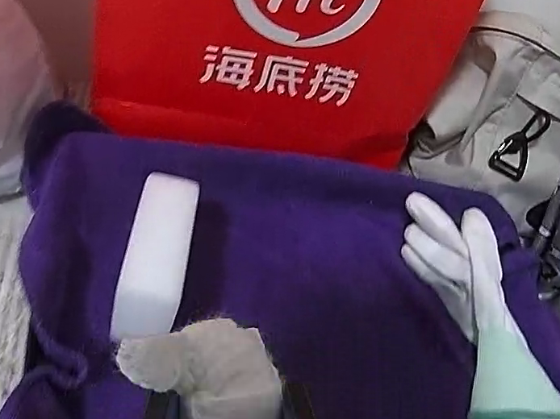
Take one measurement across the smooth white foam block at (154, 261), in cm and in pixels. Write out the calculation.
Physical size ≈ 3.0 cm
Edge pixels: (124, 254), (186, 269)
Size in pixels = √((186 − 124)² + (269 − 254)²) = 64 px
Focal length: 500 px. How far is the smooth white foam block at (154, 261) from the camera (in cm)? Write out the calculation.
Depth = focal length × physical size / size in pixels = 500 × 3.0 / 64 = 23.4 cm
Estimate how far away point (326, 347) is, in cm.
28.2
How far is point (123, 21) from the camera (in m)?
0.25
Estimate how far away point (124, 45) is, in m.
0.26
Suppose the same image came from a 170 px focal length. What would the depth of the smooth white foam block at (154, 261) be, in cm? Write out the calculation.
Depth = focal length × physical size / size in pixels = 170 × 3.0 / 64 = 8.0 cm
